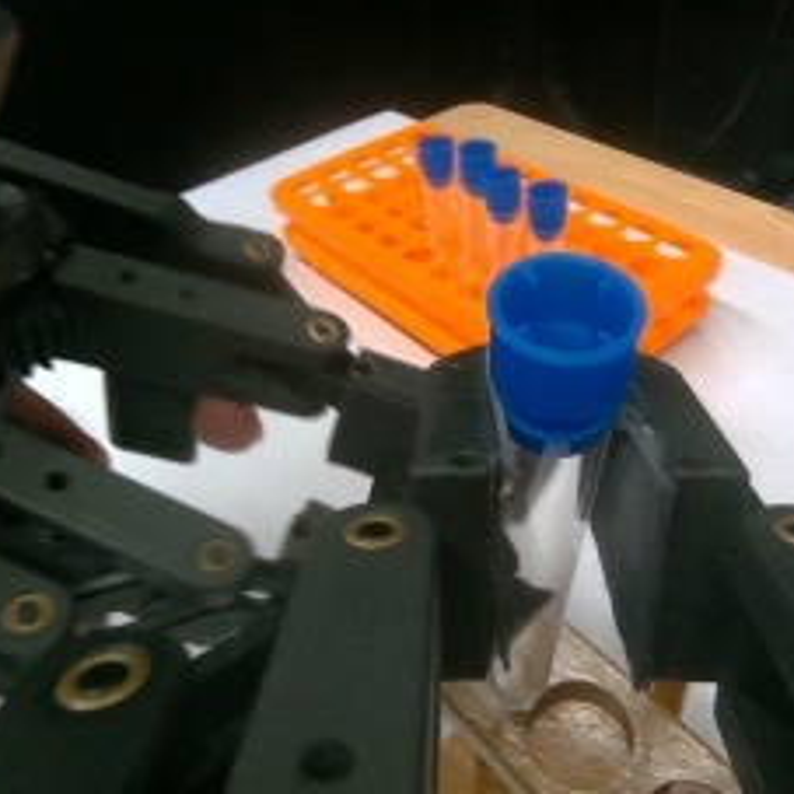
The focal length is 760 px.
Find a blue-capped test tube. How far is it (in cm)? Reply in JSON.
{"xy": [431, 148], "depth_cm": 32.3}
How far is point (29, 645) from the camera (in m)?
0.09
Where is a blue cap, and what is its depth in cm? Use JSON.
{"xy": [568, 306], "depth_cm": 7.6}
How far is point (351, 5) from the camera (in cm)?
128.3
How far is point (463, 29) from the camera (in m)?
1.61
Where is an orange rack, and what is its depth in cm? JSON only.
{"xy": [351, 201], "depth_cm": 43.7}
